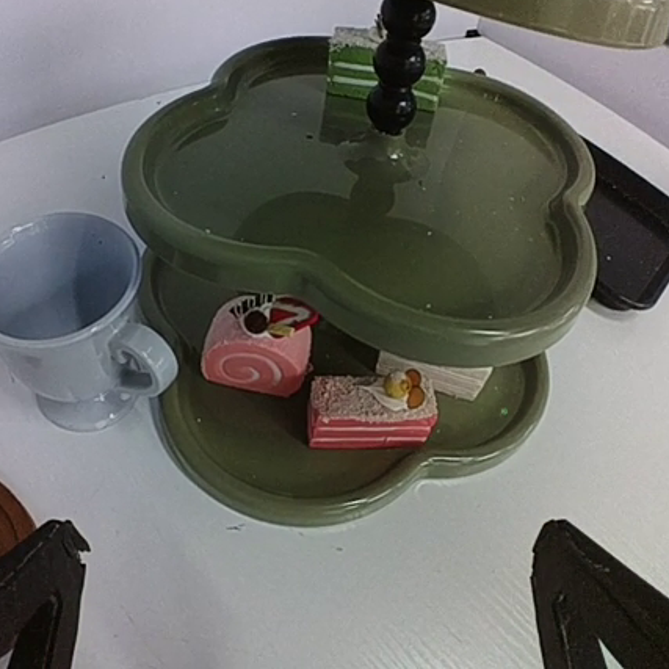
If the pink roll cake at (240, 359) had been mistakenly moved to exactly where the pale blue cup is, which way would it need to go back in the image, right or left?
Right.
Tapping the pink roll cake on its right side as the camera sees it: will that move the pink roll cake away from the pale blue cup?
No.
